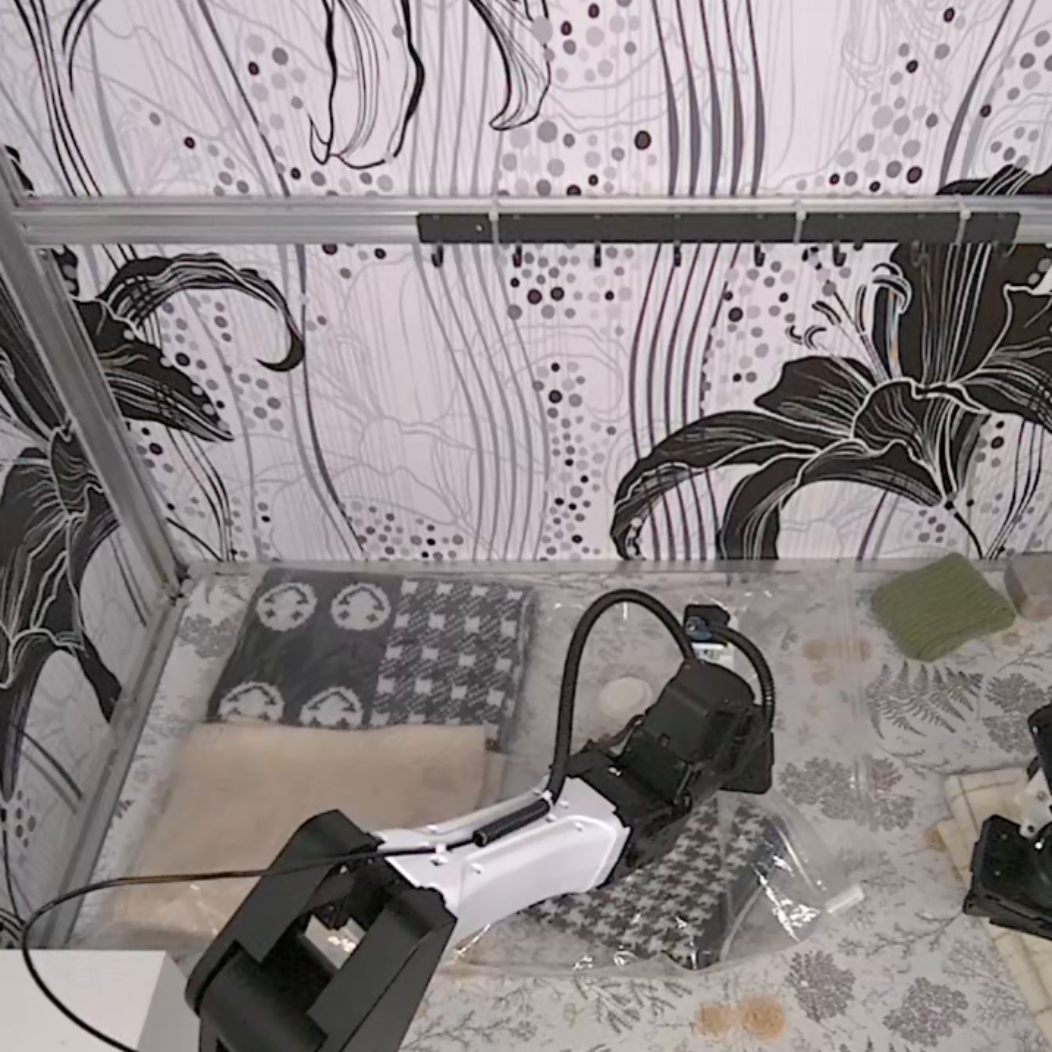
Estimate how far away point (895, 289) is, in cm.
101.8
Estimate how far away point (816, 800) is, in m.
1.035
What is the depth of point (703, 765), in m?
0.735
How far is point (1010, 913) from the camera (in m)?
0.809
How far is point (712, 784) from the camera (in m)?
0.778
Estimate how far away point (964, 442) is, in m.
1.158
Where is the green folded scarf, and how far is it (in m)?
(930, 608), 1.149 m
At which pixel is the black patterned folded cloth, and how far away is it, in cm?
(301, 649), 113.4 cm
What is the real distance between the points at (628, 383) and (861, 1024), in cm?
65.3
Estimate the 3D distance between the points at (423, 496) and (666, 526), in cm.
27.8
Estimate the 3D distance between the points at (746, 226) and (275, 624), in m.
0.618
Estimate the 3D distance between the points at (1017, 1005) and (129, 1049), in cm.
69.5
